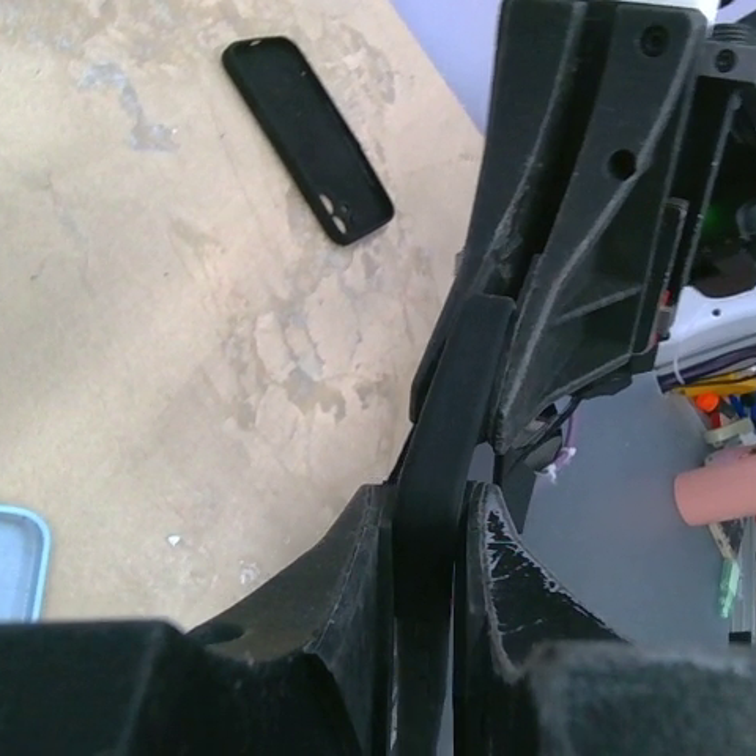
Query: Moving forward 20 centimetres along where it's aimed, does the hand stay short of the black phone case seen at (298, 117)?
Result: yes
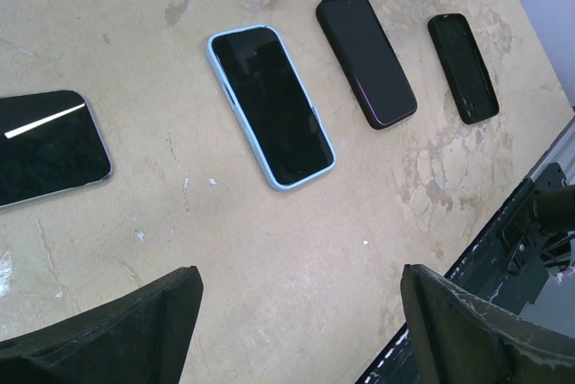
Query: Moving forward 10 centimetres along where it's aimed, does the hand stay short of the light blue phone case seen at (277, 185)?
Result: yes
